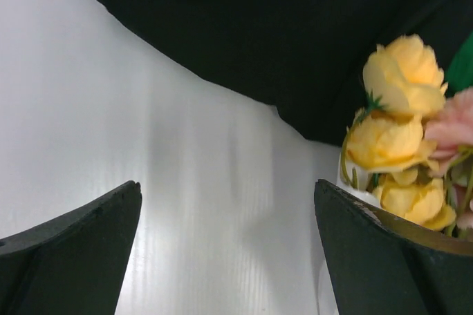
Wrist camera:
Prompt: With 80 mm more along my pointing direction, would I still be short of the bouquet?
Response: No

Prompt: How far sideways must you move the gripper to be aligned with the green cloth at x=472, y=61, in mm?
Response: Right by 169 mm

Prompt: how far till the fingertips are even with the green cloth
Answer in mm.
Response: 95 mm

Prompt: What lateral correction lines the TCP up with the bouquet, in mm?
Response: Right by 126 mm

